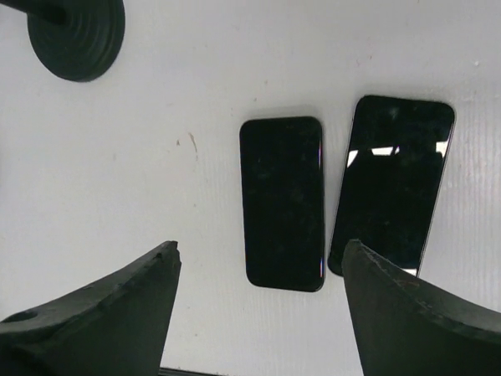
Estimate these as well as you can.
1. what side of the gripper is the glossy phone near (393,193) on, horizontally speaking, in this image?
Right
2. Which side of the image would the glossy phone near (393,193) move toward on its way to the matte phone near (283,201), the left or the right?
Left
